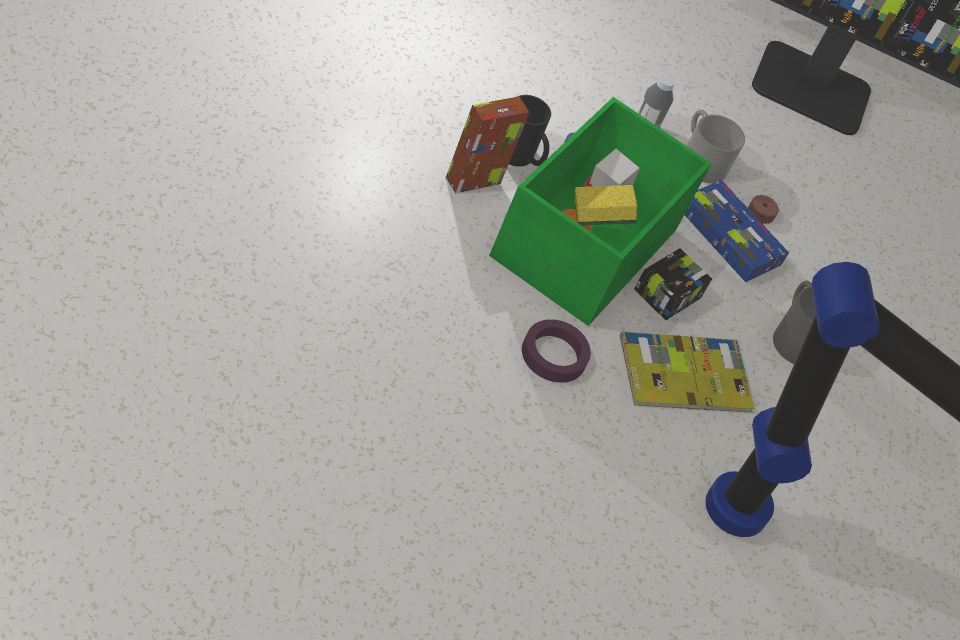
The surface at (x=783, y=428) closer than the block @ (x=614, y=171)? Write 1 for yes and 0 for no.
1
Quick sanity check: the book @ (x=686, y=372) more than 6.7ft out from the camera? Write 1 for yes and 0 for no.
1
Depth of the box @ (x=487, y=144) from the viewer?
9.1ft
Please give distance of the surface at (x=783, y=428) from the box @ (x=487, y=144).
2.3ft
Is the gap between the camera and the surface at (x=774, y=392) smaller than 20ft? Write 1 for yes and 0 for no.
1
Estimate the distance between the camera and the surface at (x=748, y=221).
9.7ft
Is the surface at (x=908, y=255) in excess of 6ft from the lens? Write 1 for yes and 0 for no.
1
